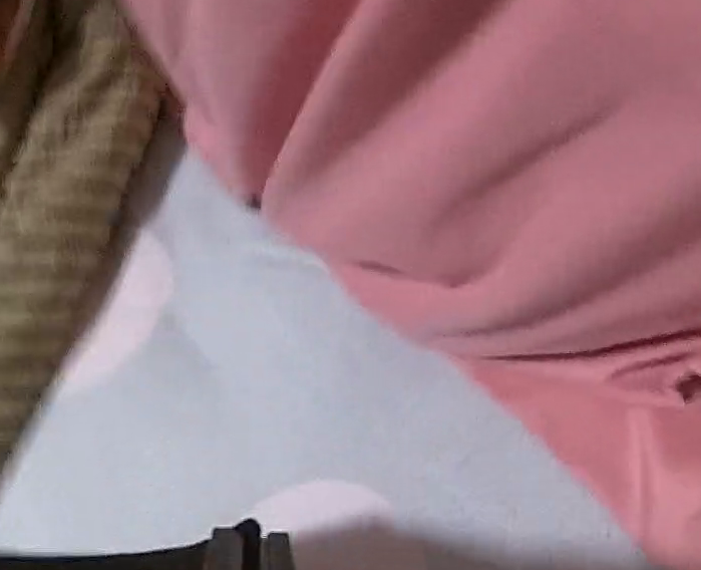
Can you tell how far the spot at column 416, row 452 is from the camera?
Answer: About 8.5 inches
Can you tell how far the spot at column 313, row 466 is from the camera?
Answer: About 8.8 inches
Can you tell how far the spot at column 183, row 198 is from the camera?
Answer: About 12.2 inches
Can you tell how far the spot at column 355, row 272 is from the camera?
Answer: About 9.5 inches
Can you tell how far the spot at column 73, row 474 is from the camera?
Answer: About 10.1 inches
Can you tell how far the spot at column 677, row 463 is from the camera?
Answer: About 6.6 inches
